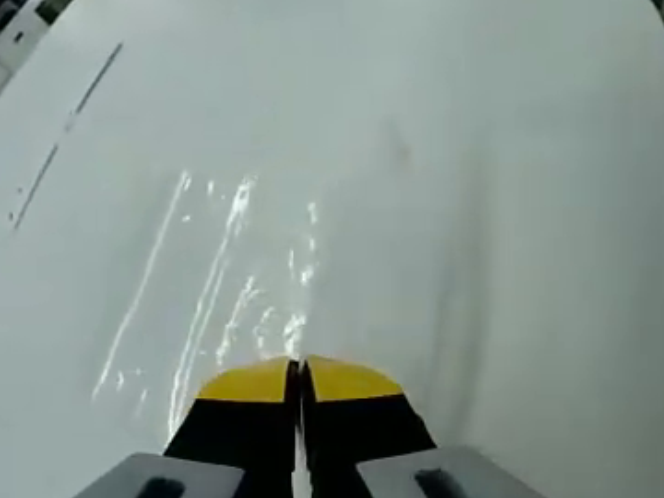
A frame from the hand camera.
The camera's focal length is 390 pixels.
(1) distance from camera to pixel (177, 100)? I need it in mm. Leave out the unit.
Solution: 295
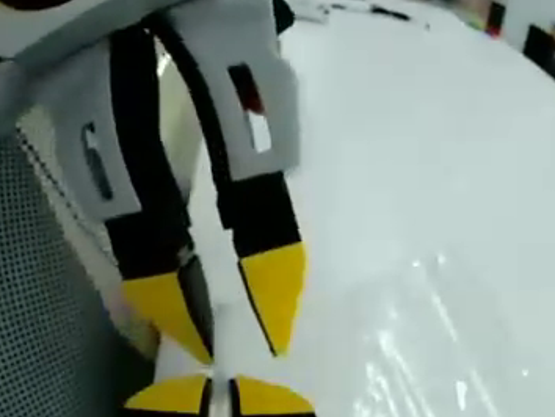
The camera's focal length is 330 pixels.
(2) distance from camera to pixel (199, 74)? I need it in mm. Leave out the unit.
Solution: 94
